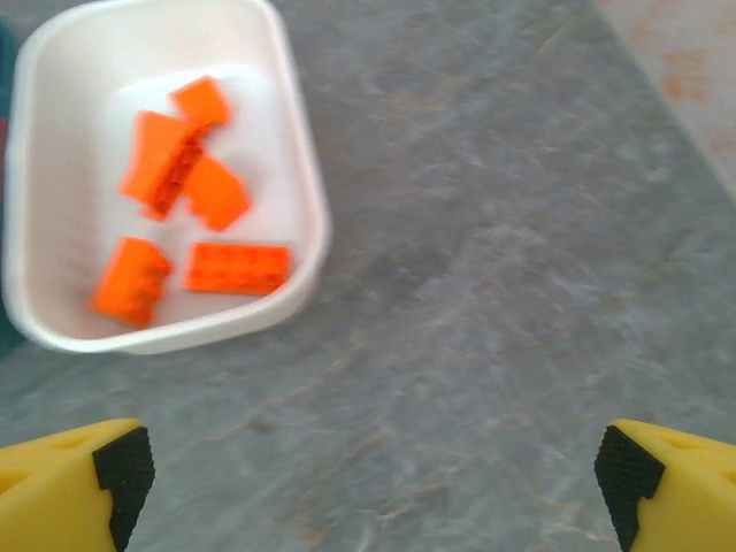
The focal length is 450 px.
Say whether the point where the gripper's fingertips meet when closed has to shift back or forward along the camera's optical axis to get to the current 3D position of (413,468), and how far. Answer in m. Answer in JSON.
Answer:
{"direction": "forward", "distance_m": 0.159}

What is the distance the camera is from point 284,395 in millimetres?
267

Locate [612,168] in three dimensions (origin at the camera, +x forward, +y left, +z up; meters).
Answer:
(0.332, -0.178, 0.077)

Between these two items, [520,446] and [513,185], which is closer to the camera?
[520,446]

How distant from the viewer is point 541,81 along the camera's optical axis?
0.36 metres

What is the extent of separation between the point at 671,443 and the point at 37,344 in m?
0.33

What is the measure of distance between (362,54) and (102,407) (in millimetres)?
323

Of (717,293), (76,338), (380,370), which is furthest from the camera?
(717,293)

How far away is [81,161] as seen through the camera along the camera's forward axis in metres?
0.31

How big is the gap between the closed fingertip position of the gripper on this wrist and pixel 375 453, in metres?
0.18

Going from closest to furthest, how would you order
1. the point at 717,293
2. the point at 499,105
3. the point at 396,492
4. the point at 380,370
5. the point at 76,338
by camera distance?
the point at 76,338 < the point at 396,492 < the point at 380,370 < the point at 717,293 < the point at 499,105

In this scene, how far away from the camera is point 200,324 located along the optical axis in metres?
0.22

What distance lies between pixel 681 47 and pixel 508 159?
21.1 centimetres

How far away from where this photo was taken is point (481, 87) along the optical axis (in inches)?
14.24

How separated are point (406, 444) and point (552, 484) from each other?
0.08 metres

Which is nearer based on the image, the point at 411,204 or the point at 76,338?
the point at 76,338

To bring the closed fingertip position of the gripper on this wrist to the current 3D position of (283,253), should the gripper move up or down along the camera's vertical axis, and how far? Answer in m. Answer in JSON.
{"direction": "up", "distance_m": 0.047}

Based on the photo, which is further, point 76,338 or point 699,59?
point 699,59

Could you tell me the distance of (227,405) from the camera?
26.5 cm

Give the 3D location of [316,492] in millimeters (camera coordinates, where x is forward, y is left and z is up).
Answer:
(247, 31, -122)

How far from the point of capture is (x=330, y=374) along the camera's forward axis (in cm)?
27.2

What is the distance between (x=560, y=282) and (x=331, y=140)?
7.59 inches

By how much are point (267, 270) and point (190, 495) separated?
13.3 centimetres

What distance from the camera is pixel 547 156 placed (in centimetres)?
33.6

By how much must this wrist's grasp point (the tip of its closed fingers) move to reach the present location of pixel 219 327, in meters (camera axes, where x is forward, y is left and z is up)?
(0.150, 0.084, 0.005)

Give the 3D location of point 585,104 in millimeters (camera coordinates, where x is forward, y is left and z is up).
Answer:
(356, -170, 134)

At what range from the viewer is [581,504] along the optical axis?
24.5 cm
